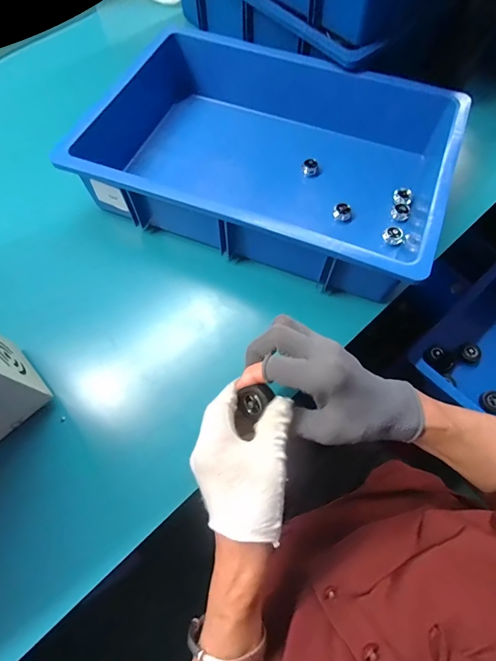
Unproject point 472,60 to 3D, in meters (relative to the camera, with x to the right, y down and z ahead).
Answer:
(0.325, -0.392, 0.537)

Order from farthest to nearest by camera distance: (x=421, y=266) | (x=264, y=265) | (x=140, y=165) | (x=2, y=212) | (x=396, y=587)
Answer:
(x=2, y=212)
(x=140, y=165)
(x=264, y=265)
(x=421, y=266)
(x=396, y=587)

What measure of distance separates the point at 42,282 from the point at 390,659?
687mm

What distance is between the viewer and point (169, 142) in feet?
1.86

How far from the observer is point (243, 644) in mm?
283

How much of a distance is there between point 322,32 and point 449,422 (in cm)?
52.7

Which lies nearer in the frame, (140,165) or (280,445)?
(280,445)

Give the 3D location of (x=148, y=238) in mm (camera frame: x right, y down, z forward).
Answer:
(-138, -127, 511)

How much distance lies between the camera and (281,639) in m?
0.30

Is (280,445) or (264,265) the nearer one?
(280,445)

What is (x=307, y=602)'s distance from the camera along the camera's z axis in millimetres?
326

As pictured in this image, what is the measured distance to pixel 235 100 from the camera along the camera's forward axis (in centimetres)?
58.7

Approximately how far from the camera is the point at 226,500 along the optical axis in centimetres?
28.7

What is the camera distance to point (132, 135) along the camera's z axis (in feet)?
2.30

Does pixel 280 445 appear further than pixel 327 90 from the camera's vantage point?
No

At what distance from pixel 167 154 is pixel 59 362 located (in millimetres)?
401

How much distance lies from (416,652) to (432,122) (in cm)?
57.3

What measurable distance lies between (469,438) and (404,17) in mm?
554

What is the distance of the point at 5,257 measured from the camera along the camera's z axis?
62.8cm

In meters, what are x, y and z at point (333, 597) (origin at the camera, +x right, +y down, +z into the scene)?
(0.073, 0.228, 0.316)

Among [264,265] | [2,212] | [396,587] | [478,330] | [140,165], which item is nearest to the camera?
[396,587]

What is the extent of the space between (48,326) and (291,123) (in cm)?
53.2

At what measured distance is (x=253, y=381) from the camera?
32.9cm
